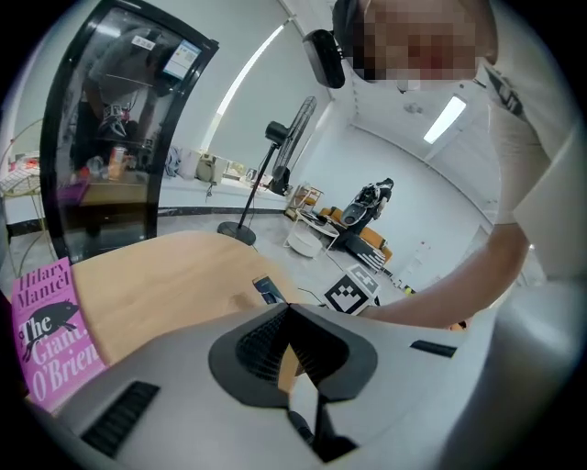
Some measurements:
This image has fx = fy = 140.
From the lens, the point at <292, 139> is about 1.06 meters away.
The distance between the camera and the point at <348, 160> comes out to 3.01 meters.
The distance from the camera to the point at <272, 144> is 1.08 meters.
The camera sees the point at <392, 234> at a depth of 2.82 meters.
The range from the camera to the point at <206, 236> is 0.45 meters.
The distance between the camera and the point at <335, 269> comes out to 1.84 meters.
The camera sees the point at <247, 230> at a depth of 1.51 meters.
